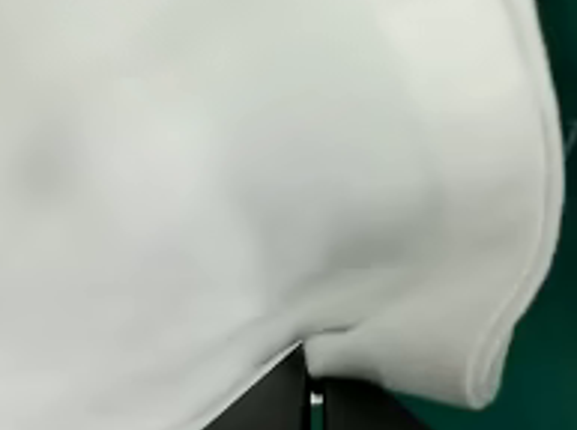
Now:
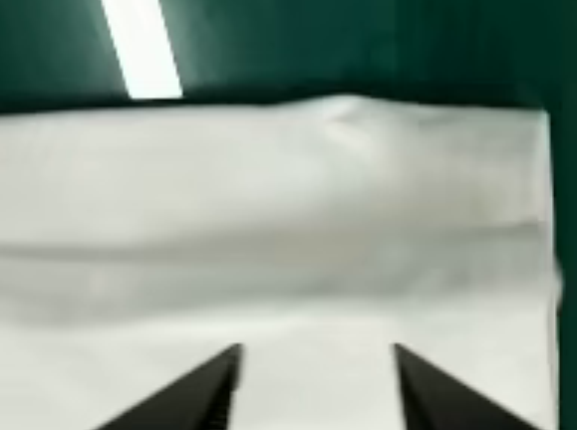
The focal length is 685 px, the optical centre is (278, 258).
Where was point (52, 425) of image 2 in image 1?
out of view
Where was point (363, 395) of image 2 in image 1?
out of view
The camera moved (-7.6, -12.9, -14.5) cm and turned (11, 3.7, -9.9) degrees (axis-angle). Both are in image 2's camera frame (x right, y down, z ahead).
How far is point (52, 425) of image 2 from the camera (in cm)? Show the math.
Same point in image 1: out of view, so can't triangulate
Estimated depth ≈ 29.8 cm
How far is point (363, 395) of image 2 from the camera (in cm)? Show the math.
Same point in image 1: out of view, so can't triangulate
Estimated depth ≈ 26.8 cm
